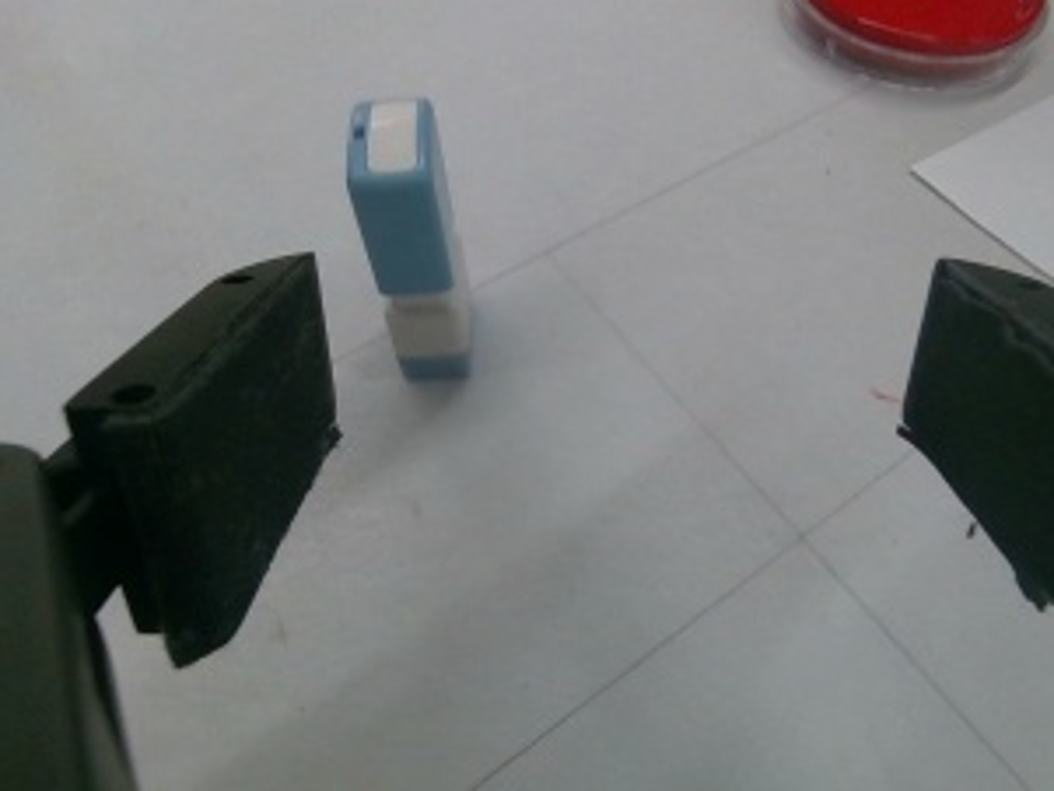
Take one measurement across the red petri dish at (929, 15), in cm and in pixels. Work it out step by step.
True span ~ 7.2 cm
Edges: (803, 17), (1045, 17)
Span in pixels = 1045 - 803 = 242 px
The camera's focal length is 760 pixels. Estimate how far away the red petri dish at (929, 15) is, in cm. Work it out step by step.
Depth = focal length * true span / span in pixels = 760 * 7.2 / 242 = 22.6 cm
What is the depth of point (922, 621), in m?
0.145
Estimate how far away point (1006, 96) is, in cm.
22.9
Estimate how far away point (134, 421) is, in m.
0.067
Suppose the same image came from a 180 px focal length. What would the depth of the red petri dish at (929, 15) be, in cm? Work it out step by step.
Depth = focal length * true span / span in pixels = 180 * 7.2 / 242 = 5.4 cm
